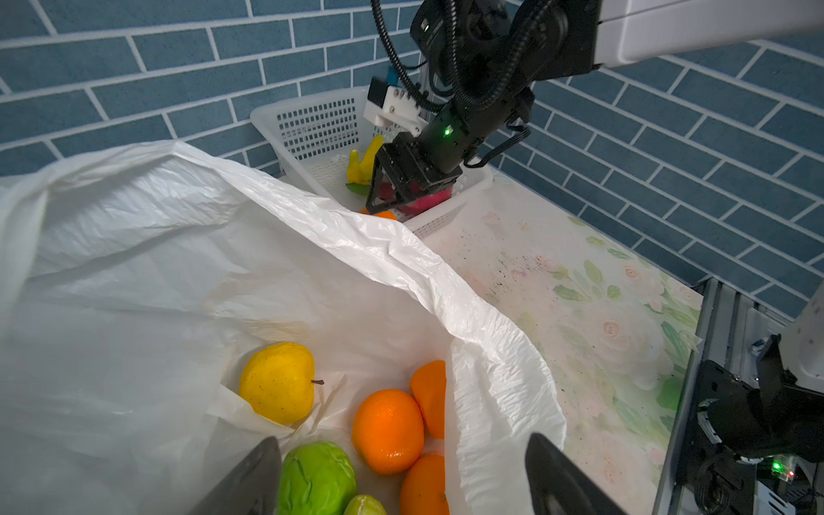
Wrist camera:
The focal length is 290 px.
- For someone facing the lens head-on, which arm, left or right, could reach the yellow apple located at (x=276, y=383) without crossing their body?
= right
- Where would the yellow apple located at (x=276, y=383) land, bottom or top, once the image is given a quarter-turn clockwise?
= top
